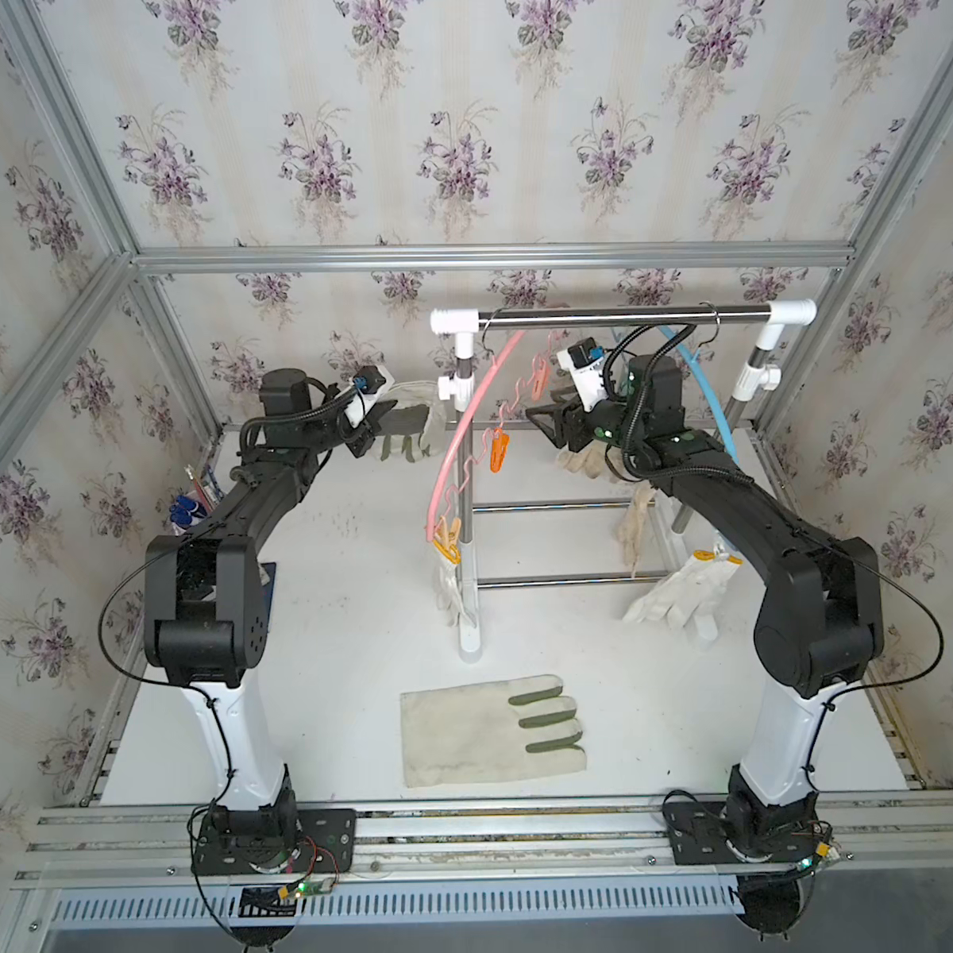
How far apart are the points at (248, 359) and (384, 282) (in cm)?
32.8
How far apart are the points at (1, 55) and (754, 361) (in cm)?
100.0
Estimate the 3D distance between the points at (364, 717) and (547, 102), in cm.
97.7
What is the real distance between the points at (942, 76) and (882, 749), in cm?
93.3
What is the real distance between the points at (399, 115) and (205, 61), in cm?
26.1
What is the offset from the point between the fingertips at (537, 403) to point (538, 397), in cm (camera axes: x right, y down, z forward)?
0.4, -1.1, 1.6
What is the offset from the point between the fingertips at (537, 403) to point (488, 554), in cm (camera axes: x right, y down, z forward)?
-7.2, 24.6, 12.3
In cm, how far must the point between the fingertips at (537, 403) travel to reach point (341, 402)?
29.1
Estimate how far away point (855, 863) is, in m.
0.732
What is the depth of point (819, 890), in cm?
71.5
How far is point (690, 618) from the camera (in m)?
0.889
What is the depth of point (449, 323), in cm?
64.9
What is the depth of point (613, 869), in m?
0.735
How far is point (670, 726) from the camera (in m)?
0.839
